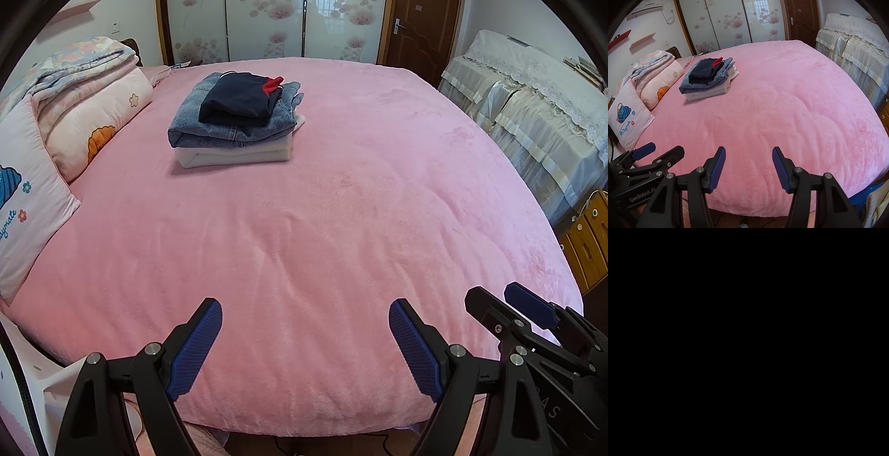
Of the spot at (773, 52) and the spot at (768, 37), is the latter farther from the camera?
Options: Yes | No
Yes
Which is closer to the camera if you compare the spot at (700, 96) and the spot at (754, 126)?
Options: the spot at (754, 126) | the spot at (700, 96)
the spot at (754, 126)
the depth at the spot at (832, 123)?
Options: 10.5 cm | 28.3 cm | 17.3 cm
28.3 cm
Which lies at the greater depth: the spot at (732, 96) or the spot at (673, 53)?
Options: the spot at (673, 53) | the spot at (732, 96)
the spot at (673, 53)
What's the straight distance from the spot at (773, 52) over to the spot at (673, 53)?
Options: 99.6 cm | 166.2 cm | 59.6 cm
166.2 cm
How far is the spot at (832, 123) from the spot at (768, 37)?
Options: 211.8 cm | 108.6 cm
211.8 cm
